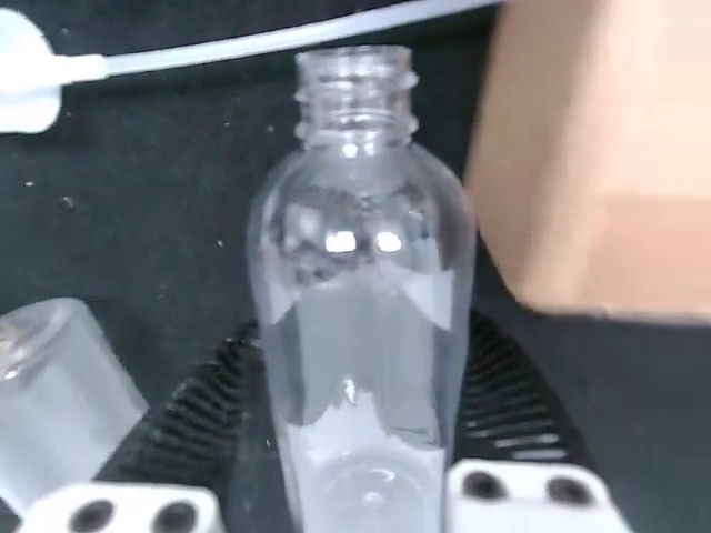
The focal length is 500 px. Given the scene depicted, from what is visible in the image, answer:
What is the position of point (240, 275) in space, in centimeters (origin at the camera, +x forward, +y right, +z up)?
(14.0, -3.0, -0.4)

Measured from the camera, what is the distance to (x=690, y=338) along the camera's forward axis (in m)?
0.148

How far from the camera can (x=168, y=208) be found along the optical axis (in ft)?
0.426

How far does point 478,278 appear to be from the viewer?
13.7 cm

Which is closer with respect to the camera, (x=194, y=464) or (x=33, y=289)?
(x=194, y=464)

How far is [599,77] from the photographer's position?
0.211 feet

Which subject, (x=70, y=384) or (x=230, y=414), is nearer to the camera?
(x=230, y=414)

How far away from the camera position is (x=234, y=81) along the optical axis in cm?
11.4

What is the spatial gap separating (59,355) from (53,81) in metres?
0.077

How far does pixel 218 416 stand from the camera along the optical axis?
0.097 meters

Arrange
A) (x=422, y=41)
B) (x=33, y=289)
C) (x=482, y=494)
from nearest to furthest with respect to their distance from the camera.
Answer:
(x=482, y=494)
(x=422, y=41)
(x=33, y=289)

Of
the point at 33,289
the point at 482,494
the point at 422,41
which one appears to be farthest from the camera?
the point at 33,289

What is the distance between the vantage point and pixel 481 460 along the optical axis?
8.2 cm

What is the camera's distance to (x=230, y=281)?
141mm

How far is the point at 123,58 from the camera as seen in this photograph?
112 mm

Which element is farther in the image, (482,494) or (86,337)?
(86,337)

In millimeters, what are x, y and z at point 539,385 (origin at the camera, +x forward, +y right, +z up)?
(97, 37, -24)

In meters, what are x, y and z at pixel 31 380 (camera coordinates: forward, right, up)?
(0.148, -0.092, -0.035)

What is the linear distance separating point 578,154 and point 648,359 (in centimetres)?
11.1

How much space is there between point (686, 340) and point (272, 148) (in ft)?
0.428

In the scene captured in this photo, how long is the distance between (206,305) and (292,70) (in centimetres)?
7.0

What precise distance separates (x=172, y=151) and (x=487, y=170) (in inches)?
2.91

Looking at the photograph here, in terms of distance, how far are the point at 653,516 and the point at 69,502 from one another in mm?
200
